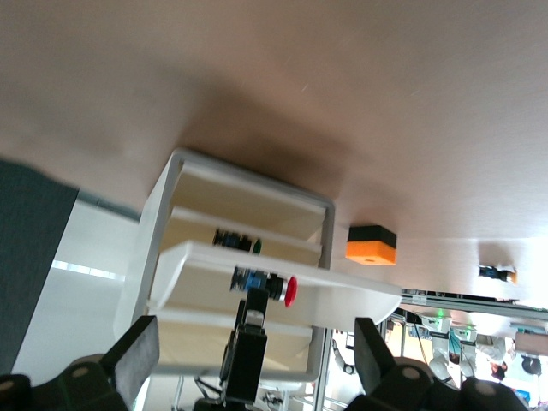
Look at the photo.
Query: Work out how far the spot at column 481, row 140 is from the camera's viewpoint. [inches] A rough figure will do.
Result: Approximately 13 in.
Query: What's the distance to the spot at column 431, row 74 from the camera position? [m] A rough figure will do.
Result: Approximately 0.27 m.
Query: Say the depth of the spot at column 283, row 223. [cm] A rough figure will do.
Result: Approximately 57 cm.
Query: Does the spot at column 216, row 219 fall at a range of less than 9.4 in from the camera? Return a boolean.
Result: False
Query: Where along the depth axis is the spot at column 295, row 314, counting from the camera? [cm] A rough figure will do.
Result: Approximately 52 cm.
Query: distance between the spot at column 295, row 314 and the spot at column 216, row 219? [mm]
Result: Approximately 197 mm.
